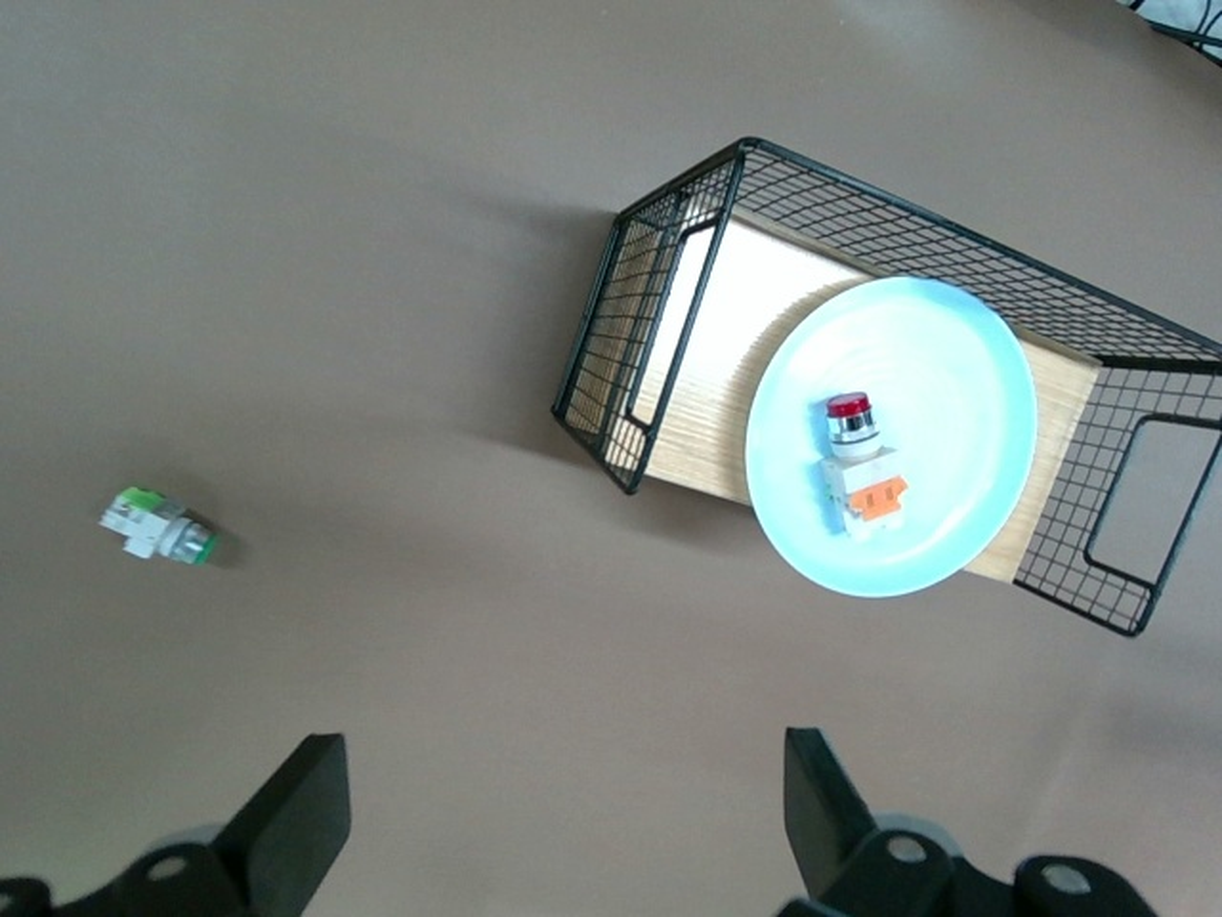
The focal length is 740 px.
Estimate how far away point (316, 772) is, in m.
0.134
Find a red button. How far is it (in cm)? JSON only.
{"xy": [846, 405], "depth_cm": 40.1}
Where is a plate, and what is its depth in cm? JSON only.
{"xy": [936, 358], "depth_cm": 42.7}
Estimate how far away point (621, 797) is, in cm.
63.7
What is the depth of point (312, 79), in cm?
47.5
